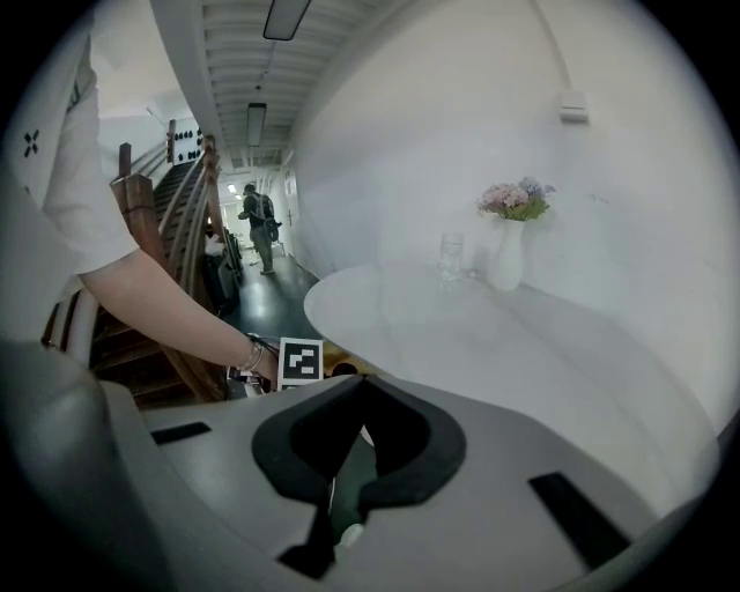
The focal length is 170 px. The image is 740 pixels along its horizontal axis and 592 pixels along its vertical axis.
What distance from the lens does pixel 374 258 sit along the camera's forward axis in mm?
1205

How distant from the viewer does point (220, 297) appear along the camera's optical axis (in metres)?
1.655

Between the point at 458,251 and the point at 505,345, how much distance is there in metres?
0.305

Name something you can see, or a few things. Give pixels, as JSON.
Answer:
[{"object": "glass", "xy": [451, 258]}]

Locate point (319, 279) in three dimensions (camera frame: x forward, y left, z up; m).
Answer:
(2.504, 0.734, 0.180)

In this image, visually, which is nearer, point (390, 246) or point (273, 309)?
point (390, 246)

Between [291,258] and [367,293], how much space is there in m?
4.030

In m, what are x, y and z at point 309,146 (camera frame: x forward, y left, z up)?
(1.669, 0.721, 1.738)

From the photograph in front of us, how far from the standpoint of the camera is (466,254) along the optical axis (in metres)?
0.638

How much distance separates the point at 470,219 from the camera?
58.2cm

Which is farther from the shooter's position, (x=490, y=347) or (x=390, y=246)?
(x=390, y=246)

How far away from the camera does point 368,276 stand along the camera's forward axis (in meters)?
0.583

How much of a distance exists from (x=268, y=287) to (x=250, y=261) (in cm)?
204.8

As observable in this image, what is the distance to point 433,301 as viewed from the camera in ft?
1.379

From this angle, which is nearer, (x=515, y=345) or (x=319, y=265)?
(x=515, y=345)

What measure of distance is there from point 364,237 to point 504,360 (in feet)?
3.783

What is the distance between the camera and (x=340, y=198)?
54.40 inches

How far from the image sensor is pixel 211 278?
1.548 m
